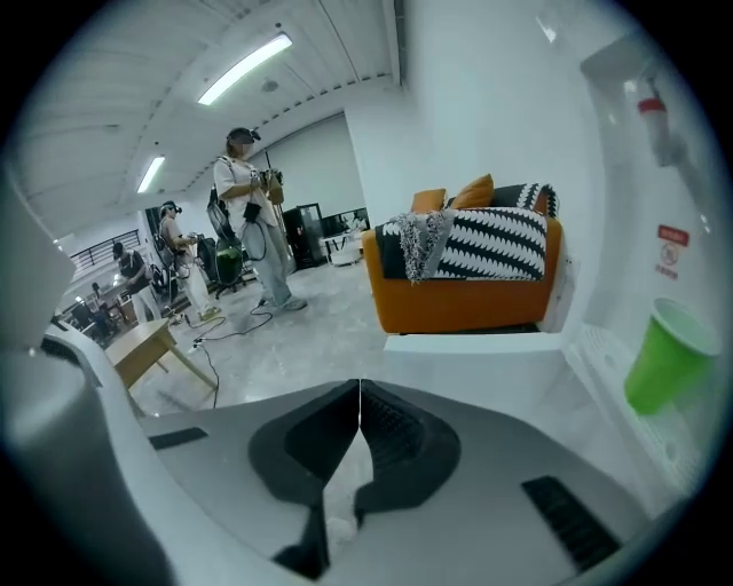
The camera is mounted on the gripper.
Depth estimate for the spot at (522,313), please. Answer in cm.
50.2 cm

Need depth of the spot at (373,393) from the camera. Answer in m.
0.091 m

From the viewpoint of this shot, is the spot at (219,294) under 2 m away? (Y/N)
N

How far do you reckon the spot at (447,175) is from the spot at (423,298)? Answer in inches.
65.8 in

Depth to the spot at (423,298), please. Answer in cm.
55.2 cm

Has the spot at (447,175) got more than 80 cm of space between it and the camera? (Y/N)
Y

